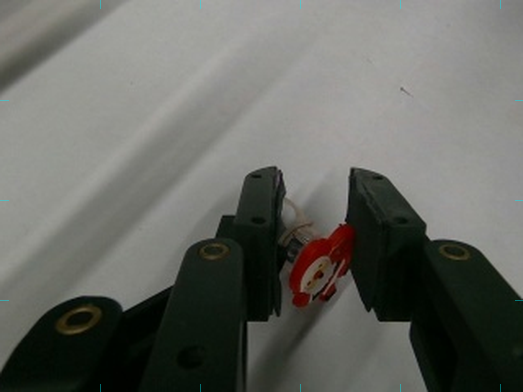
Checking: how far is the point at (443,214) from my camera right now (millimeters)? Around 119 mm.
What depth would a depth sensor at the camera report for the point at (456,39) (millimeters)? Around 145 mm.
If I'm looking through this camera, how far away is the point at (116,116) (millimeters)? Around 128 mm.
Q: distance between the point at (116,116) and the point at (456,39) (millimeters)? Around 141 mm.
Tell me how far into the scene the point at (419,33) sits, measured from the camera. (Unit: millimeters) Around 146 mm.
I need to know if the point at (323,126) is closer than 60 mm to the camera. No.
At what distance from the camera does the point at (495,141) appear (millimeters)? Around 129 mm.
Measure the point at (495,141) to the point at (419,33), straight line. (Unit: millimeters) Around 56 mm.
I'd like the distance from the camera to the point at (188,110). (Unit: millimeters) Around 130 mm.
